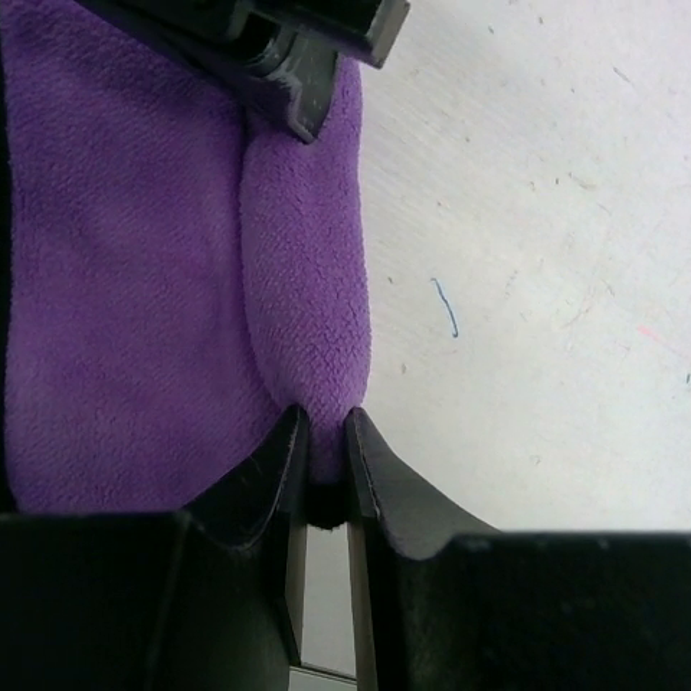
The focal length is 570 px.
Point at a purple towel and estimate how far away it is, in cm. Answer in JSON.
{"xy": [192, 301], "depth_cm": 14.9}
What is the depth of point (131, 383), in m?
0.147
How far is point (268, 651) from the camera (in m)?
0.068
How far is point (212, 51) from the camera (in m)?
0.084
